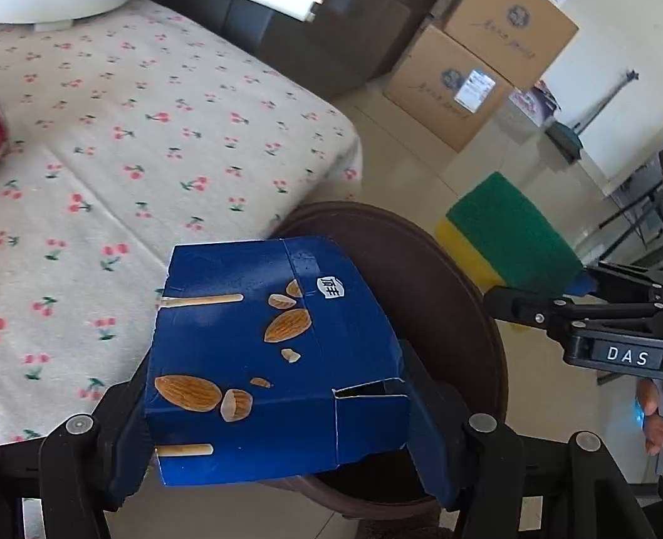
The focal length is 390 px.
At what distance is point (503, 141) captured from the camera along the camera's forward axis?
1.576 metres

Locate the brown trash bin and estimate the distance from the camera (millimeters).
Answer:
(459, 289), 366 millimeters

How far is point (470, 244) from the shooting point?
0.651ft

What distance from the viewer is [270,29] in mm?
457

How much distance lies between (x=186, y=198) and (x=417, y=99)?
1122 millimetres

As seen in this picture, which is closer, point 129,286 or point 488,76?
point 129,286

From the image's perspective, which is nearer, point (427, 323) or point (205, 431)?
point (205, 431)

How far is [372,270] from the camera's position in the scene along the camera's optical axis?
0.397 meters

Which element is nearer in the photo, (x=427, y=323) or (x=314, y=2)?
(x=314, y=2)

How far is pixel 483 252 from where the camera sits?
0.645 feet

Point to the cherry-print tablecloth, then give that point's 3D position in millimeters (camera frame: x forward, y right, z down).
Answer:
[170,126], at (248, -115, -104)

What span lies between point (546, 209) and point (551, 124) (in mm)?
1190

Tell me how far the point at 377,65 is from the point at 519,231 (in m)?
1.011

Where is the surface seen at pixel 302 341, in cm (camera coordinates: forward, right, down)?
(10.1, -0.7, 1.9)

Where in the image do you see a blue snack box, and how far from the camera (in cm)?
(277, 358), 9.5 cm

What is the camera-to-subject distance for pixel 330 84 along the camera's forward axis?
0.822m

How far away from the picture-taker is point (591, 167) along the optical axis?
7.313 ft

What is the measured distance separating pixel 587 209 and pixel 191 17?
2135mm

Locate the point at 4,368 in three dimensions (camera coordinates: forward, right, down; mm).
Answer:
(119, -140, 47)

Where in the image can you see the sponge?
[509, 233]

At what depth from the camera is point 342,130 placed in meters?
0.347
